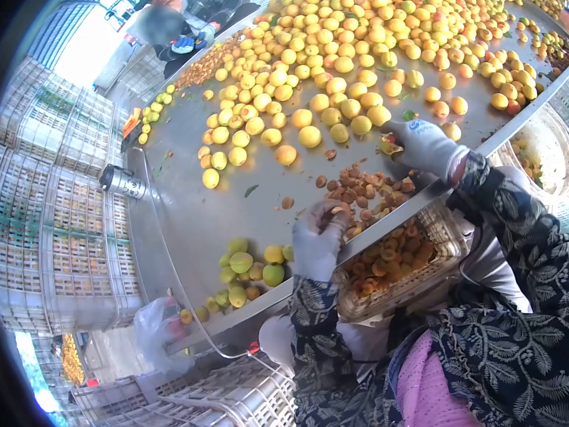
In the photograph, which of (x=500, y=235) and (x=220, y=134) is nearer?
(x=500, y=235)

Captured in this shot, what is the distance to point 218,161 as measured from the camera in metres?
0.545

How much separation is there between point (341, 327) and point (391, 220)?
245 mm

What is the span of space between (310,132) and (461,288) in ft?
1.439

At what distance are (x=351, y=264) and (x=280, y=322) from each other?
374 mm

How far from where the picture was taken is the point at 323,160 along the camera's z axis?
1.530ft

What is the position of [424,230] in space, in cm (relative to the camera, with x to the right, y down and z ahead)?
(48.7, 5.9, 67.2)

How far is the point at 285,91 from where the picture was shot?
20.36 inches

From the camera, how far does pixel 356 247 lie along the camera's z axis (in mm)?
363

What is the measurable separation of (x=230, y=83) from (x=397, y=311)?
0.895 m

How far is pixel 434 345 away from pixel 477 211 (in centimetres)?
20.6

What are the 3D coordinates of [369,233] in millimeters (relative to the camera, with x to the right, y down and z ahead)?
(142, 33, 354)

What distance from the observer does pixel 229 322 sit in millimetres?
433

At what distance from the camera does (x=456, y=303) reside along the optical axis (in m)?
0.295

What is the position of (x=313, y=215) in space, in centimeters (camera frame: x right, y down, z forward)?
(4.0, 0.3, 31.2)

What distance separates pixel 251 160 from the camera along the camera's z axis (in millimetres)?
559

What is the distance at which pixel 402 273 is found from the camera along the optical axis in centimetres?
61.7

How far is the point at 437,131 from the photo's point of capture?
26.9 centimetres

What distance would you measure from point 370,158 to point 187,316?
1.984 ft
